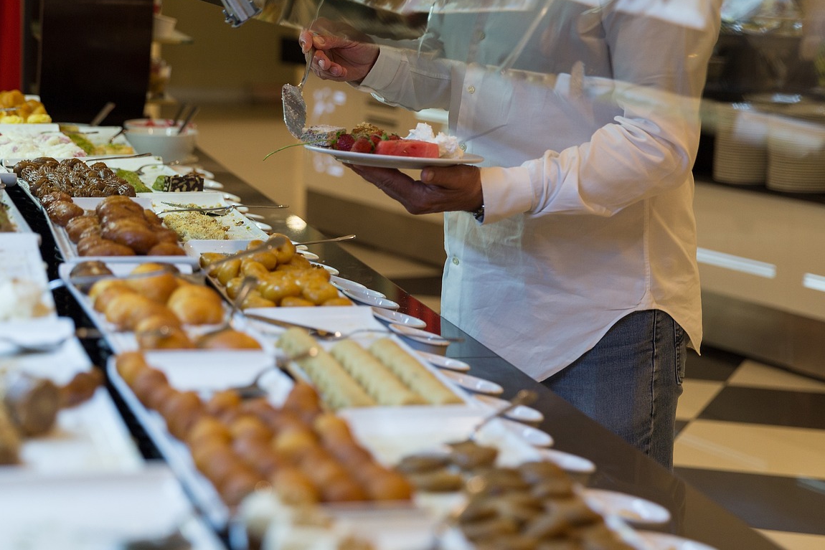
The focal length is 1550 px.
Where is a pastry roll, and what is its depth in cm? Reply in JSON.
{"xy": [325, 372], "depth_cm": 159.9}
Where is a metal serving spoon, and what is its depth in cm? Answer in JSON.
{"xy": [296, 102], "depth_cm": 224.5}
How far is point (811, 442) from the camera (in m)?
3.321
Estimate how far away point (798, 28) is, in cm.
128.8
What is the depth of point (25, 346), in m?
1.576
